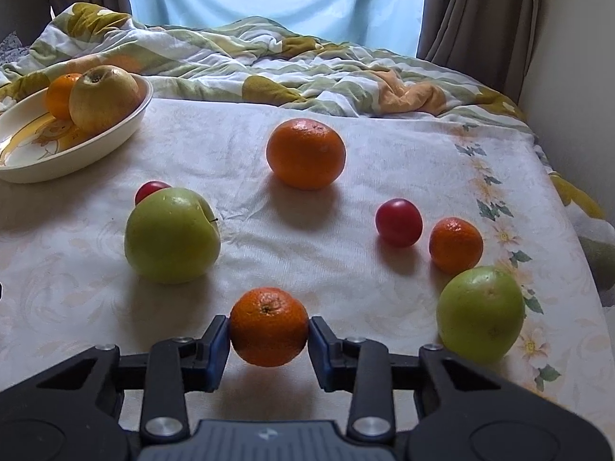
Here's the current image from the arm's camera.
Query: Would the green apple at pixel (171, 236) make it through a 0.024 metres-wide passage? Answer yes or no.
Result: No
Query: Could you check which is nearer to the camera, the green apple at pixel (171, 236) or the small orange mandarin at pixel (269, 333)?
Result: The small orange mandarin
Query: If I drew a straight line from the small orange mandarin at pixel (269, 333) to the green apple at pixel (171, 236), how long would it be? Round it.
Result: Approximately 0.08 metres
